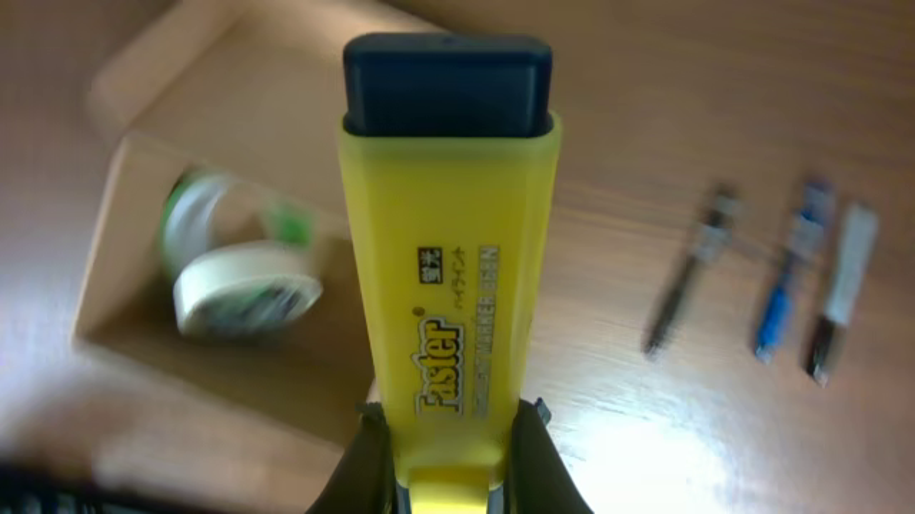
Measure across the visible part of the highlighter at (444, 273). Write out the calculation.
Physical span: about 2.6 cm
Endpoints: (359, 273), (539, 273)
Span in pixels = 539 - 359 = 180 px
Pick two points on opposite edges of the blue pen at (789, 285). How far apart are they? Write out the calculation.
Physical span: about 14.5 cm
Endpoints: (765, 362), (823, 182)
Span in pixels = sqrt((823 - 765)^2 + (362 - 182)^2) = 189 px
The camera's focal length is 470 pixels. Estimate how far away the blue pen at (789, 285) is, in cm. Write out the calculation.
Depth = focal length * physical span / span in pixels = 470 * 14.5 / 189 = 36.1 cm
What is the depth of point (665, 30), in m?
0.334
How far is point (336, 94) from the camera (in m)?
0.303
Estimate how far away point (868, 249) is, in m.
0.350
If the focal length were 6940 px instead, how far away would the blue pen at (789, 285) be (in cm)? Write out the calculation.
Depth = focal length * physical span / span in pixels = 6940 * 14.5 / 189 = 532.4 cm
